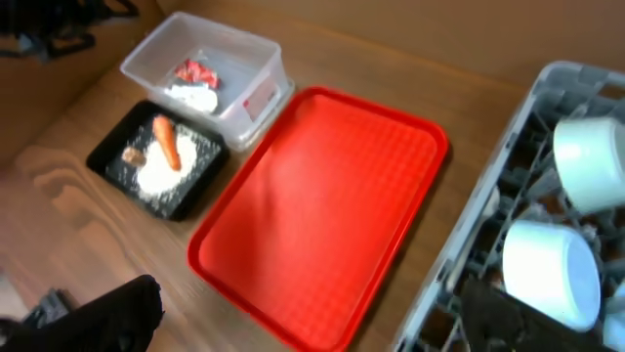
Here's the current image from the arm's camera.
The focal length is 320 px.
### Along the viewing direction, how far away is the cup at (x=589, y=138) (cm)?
35.0

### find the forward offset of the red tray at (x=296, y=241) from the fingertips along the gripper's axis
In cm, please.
34.0

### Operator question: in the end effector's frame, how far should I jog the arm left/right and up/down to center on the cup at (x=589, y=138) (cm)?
right: 31.1, down: 3.7

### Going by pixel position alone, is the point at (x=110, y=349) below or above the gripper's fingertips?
below

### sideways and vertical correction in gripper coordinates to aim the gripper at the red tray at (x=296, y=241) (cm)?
left: 2.3, down: 23.0

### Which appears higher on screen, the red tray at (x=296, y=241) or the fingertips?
the red tray at (x=296, y=241)

